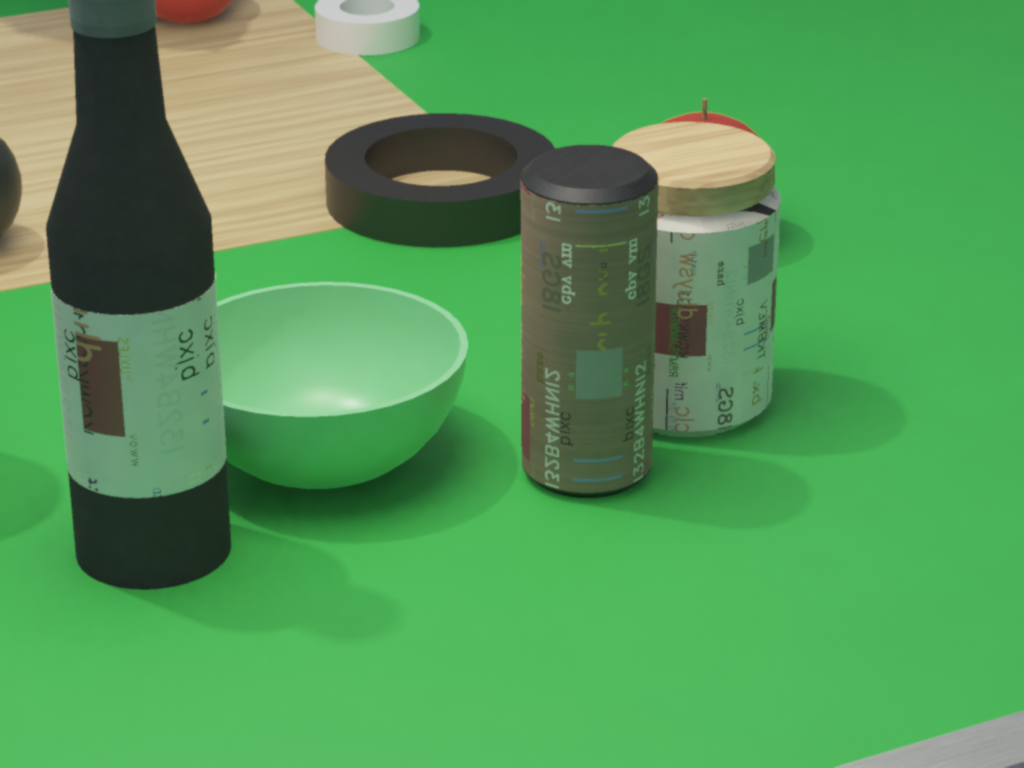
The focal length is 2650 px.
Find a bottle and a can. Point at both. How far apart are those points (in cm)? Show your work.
Bottle: pixel (135, 320), depth ~ 94.7 cm
Can: pixel (588, 319), depth ~ 101.8 cm
Gap in the image plane ~ 16.4 cm
Depth gap = 101.8 - 94.7 = 7.1 cm
Straight-line distance = sqrt(gap in the image plane**2 + depth gap**2) = sqrt(16.4**2 + 7.1**2) = 17.9 cm
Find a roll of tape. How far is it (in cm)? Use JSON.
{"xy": [431, 207], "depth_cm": 126.4}
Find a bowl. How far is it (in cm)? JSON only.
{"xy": [334, 372], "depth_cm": 112.1}
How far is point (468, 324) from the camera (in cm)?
120.0
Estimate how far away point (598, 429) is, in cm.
104.0
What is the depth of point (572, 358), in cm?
102.6
